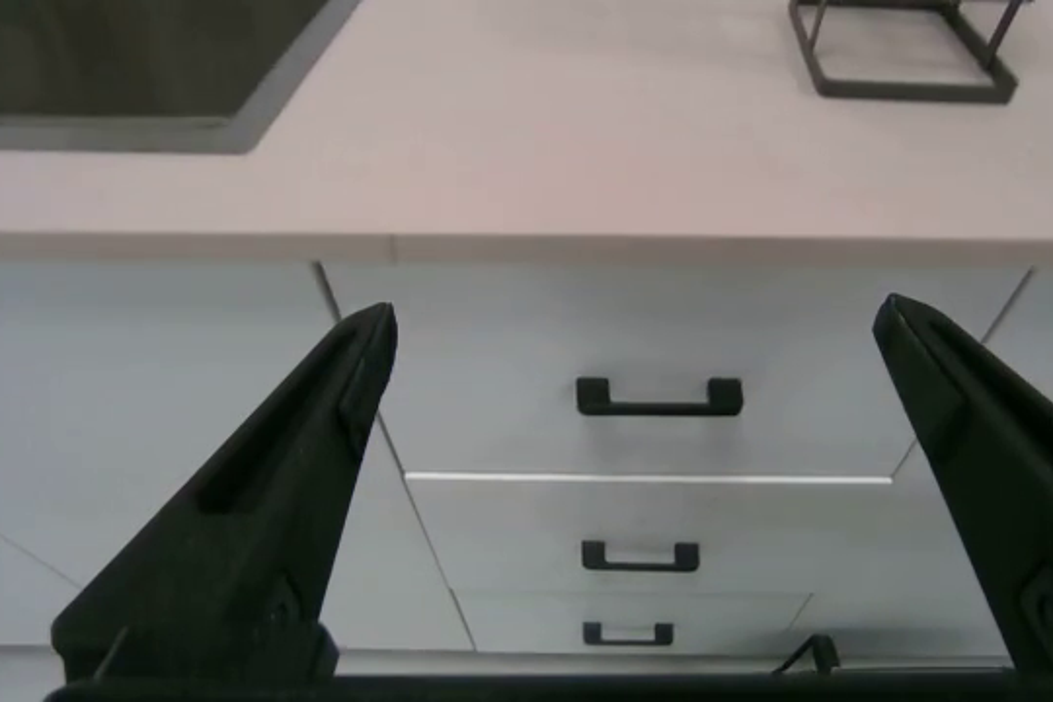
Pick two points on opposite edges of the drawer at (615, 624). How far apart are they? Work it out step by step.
Actual span ≈ 34.3 cm
Edges: (468, 624), (790, 626)
Span in the image = √((790 - 468)² + (626 - 624)²) = 322 px
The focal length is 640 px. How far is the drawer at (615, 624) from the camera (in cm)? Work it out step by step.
Depth = focal length × actual span / span in the image = 640 × 34.3 / 322 = 68.2 cm
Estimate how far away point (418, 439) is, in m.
0.417
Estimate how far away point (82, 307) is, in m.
0.330
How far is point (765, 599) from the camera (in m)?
0.622
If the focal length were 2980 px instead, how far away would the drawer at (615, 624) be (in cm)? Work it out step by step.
Depth = focal length × actual span / span in the image = 2980 × 34.3 / 322 = 317.4 cm
